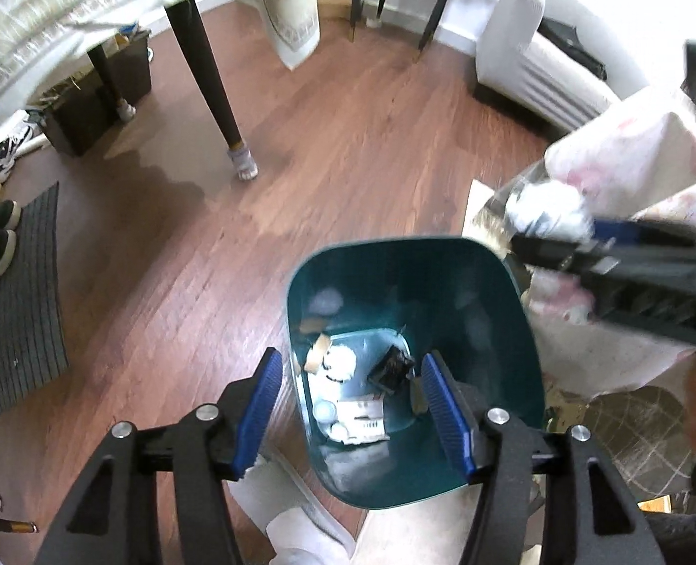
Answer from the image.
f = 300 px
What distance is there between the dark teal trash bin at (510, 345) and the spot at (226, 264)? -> About 47.9 cm
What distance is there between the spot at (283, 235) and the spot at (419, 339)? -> About 31.7 cm
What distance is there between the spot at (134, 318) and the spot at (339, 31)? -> About 138.2 cm
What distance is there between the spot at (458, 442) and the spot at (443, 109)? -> About 103.5 cm
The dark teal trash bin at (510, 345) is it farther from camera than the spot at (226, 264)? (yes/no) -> No
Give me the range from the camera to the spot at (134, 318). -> About 45.7 cm
